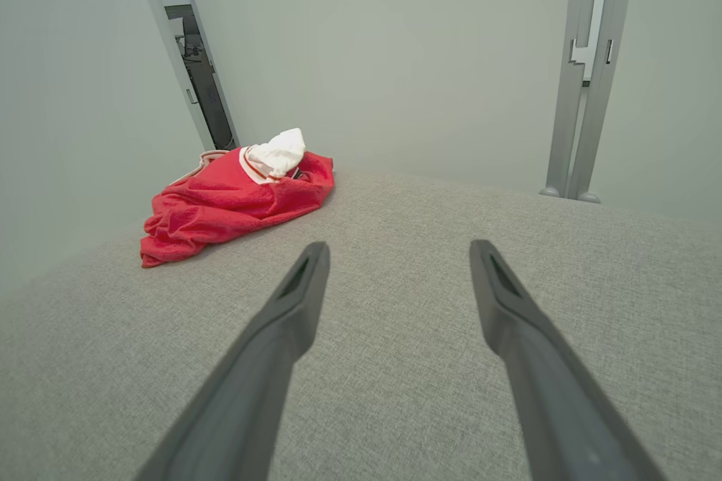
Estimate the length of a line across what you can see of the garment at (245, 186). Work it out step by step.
Real size ≈ 23.7 cm
Opposite edges: (144, 224), (324, 157)
Size in the image = √((324 - 144)² + (224 - 157)²) = 192 px
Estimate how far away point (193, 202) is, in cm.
38.0
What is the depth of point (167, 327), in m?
0.281
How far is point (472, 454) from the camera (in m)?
0.174
